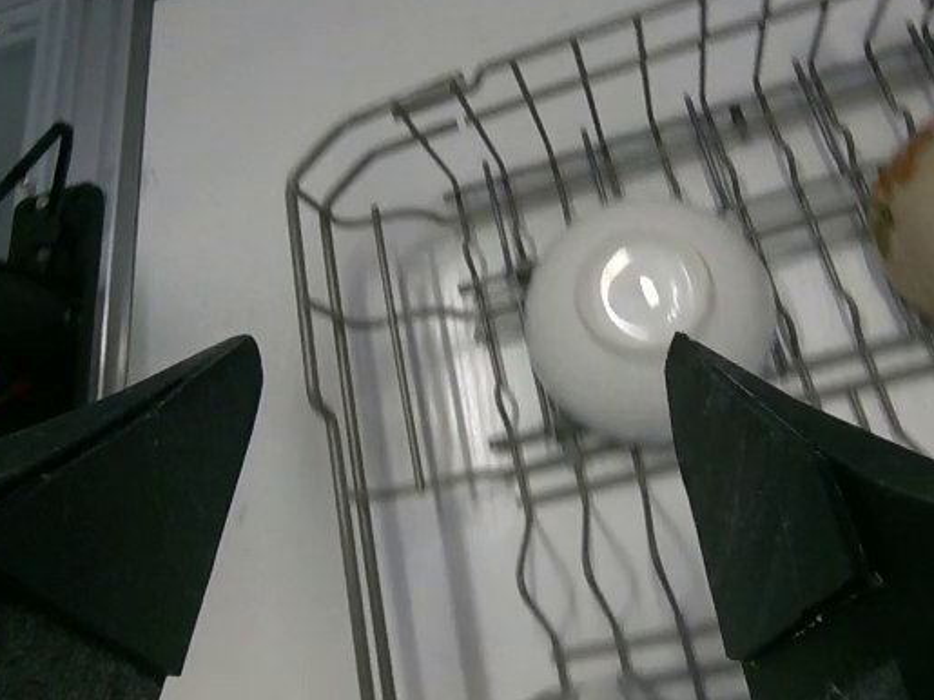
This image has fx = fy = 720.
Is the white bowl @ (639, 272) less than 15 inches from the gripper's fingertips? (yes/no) Yes.
